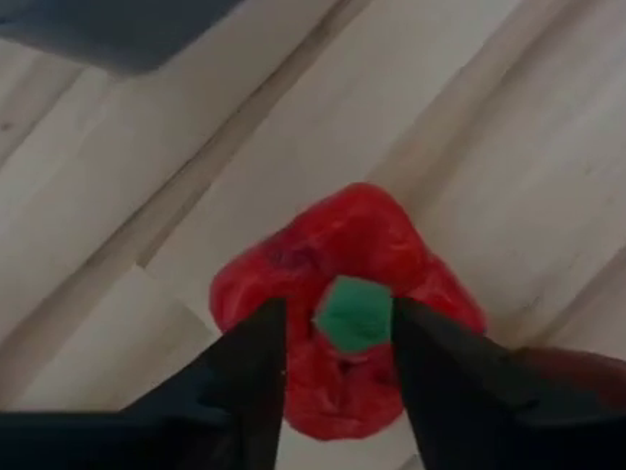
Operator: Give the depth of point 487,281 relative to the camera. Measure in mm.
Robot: about 184 mm
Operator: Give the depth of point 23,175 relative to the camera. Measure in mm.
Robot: about 186 mm
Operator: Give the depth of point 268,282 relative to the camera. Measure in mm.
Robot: about 114 mm
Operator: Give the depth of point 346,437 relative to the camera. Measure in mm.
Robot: about 121 mm
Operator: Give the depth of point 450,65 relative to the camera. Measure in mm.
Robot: about 178 mm
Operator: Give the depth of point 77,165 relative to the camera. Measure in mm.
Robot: about 185 mm
